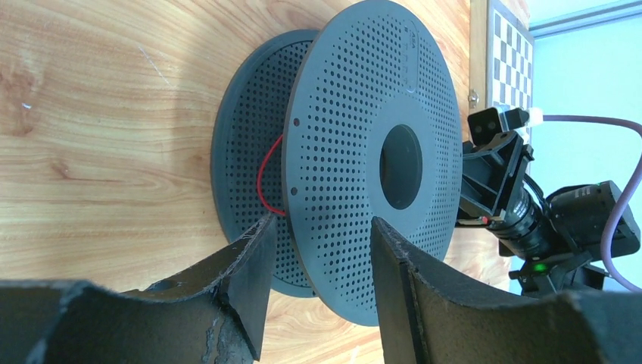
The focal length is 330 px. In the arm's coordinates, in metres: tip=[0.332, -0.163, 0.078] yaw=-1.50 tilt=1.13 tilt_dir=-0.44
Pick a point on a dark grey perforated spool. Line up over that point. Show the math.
Dark grey perforated spool: pixel (373, 86)
Where the gripper would land: (317, 222)
Gap right in the picture ≈ 0.036 m
Gap up in the picture ≈ 0.071 m
Picture right, in the arm's axes = (cos(yaw), sin(yaw)) = (cos(-1.50), sin(-1.50)) = (0.071, -0.997)
Picture up, in the arm's axes = (-sin(yaw), cos(yaw)) = (0.997, 0.071)
Move = gap right × picture right + gap up × picture up = 0.036 × (0.071, -0.997) + 0.071 × (0.997, 0.071) = (0.073, -0.031) m
New position = tip + move = (0.332, -0.163) + (0.073, -0.031) = (0.405, -0.194) m
Distance to move = √(0.073² + (-0.031)²) = 0.079 m
Lined up before moving (within 0.02 m)? 0.079 ≥ 0.02, so no
